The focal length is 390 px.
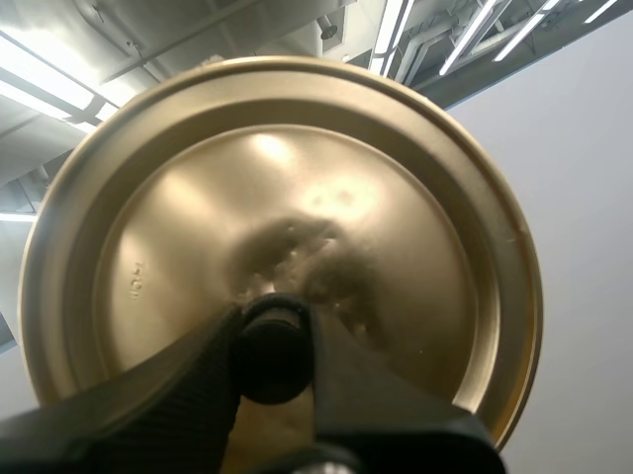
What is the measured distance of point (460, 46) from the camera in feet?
10.637

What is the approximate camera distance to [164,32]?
174.1 centimetres

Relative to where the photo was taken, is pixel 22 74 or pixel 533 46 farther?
pixel 533 46

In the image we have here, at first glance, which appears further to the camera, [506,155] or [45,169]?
[45,169]

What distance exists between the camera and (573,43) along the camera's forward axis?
48.2 cm

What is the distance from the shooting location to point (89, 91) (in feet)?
5.615

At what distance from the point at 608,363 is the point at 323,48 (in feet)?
11.521

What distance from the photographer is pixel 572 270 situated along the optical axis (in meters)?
0.488

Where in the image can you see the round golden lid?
(396, 217)

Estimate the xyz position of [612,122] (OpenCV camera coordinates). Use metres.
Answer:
(0.367, -0.144, 0.483)

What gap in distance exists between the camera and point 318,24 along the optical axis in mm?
2380

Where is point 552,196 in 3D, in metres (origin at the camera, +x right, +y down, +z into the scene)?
(0.291, -0.051, 0.485)

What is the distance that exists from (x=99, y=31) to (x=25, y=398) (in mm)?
1600

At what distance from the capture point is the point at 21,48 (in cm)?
141.1

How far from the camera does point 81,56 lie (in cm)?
165.7

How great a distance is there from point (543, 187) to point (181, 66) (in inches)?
80.75

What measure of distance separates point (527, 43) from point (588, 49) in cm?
410.2

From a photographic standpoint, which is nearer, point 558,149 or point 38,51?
point 558,149
